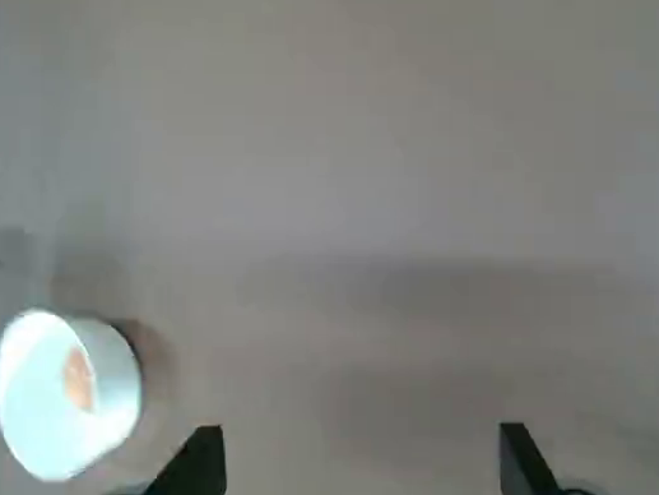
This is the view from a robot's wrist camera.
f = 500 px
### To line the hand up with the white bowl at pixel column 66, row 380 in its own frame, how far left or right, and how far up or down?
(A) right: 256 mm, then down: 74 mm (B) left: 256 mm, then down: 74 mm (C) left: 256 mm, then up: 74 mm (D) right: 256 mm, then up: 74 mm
B

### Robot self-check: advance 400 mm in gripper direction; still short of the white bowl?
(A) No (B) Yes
A

